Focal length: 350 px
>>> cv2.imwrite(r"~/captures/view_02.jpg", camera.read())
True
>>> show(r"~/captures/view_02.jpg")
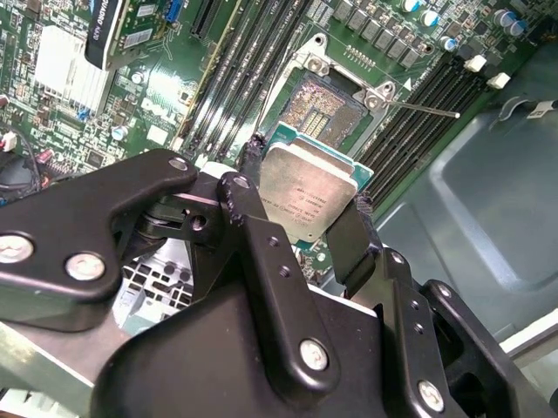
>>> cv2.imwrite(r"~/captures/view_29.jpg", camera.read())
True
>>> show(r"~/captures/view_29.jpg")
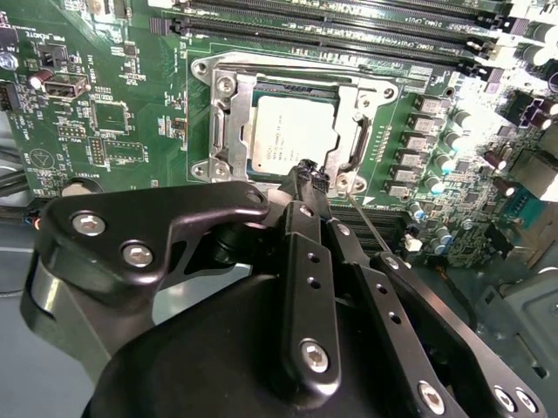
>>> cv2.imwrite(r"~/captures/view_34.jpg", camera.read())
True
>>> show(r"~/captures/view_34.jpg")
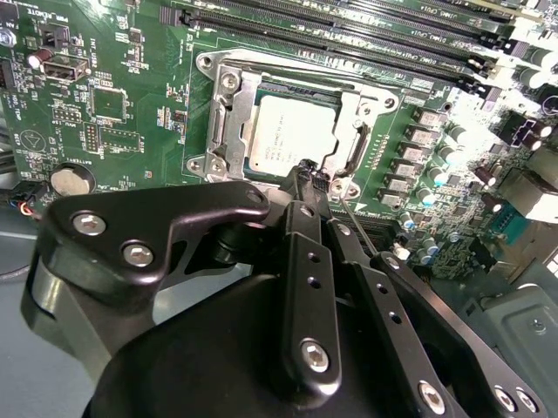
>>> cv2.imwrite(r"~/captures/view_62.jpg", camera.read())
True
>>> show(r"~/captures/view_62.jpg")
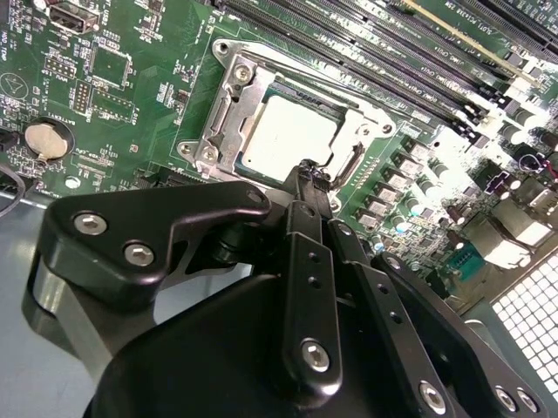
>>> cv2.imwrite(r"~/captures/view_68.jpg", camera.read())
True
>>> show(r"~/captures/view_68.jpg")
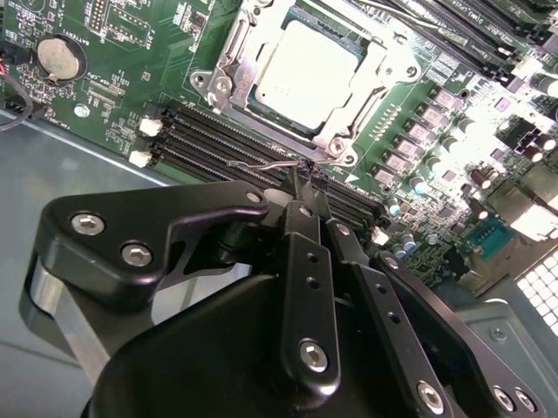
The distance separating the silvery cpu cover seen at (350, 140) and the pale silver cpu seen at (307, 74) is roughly 4 centimetres.
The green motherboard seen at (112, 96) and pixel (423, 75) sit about 17 centimetres from each other.
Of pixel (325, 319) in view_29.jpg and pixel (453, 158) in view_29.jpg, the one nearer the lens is pixel (325, 319) in view_29.jpg.
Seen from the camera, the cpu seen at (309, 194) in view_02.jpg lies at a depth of 15 centimetres.
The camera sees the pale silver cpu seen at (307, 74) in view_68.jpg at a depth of 17 centimetres.
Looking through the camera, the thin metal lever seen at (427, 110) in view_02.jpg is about 23 centimetres away.
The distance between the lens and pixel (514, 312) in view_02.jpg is 15 centimetres.
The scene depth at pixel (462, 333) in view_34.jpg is 9 centimetres.
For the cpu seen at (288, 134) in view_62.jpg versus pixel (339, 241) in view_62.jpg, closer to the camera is pixel (339, 241) in view_62.jpg.
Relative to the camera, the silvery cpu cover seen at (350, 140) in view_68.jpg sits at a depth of 19 centimetres.
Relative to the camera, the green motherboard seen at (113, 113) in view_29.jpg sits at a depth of 17 centimetres.
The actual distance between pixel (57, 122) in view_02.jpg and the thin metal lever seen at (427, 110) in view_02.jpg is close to 27 centimetres.
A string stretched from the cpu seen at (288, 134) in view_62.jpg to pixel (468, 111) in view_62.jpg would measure 9 centimetres.
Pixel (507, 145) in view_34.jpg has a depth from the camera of 20 centimetres.
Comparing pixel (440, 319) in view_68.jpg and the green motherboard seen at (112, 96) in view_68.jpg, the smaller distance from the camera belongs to pixel (440, 319) in view_68.jpg.
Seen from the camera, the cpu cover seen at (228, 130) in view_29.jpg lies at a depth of 18 centimetres.
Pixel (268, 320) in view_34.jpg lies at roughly 8 centimetres from the camera.
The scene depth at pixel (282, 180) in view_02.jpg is 14 centimetres.
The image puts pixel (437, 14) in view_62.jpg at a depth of 15 centimetres.
